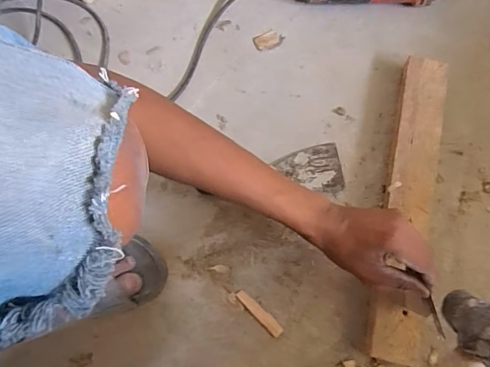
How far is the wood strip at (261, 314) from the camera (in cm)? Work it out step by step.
Opposite edges: (237, 291), (281, 335)
True size ≈ 7.9 cm
Size in the image = √((281 - 237)² + (335 - 291)²) = 62 px
Focal length ≈ 400 px
Depth = focal length × true size / size in the image = 400 × 7.9 / 62 = 51.0 cm
